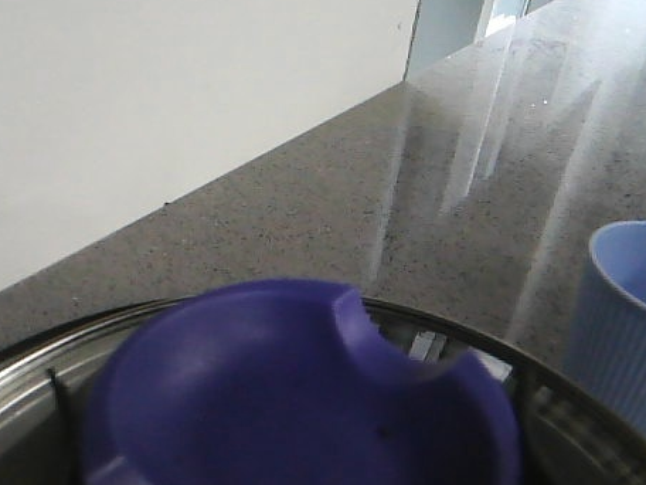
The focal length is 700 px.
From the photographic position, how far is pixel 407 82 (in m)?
0.744

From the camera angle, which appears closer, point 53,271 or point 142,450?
point 142,450

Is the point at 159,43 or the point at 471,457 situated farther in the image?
the point at 159,43

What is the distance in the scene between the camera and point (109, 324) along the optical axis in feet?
0.611

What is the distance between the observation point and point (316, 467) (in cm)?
10.7

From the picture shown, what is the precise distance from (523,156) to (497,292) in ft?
0.706

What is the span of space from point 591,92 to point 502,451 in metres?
0.765

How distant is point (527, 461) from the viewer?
0.107m

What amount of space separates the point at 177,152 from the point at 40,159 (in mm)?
117

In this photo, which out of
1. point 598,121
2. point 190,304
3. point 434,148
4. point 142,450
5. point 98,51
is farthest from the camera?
point 598,121

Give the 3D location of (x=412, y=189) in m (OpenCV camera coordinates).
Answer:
(0.072, -0.043, 0.562)

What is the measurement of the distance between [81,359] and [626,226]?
28.3 cm

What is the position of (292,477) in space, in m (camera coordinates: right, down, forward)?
(-0.005, 0.035, 0.106)

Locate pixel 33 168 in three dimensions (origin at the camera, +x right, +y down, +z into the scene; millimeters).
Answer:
(-161, -41, 384)

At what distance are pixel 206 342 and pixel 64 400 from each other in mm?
24

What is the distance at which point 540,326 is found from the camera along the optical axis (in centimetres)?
44.4

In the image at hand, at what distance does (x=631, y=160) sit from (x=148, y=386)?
0.641 metres

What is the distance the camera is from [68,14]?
0.363m

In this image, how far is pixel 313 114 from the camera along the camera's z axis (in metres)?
0.627

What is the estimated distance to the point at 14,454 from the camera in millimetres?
96

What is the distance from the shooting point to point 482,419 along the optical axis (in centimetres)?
10.6

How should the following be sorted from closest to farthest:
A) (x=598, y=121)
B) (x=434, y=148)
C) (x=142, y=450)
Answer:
(x=142, y=450)
(x=434, y=148)
(x=598, y=121)

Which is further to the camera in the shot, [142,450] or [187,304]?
[187,304]
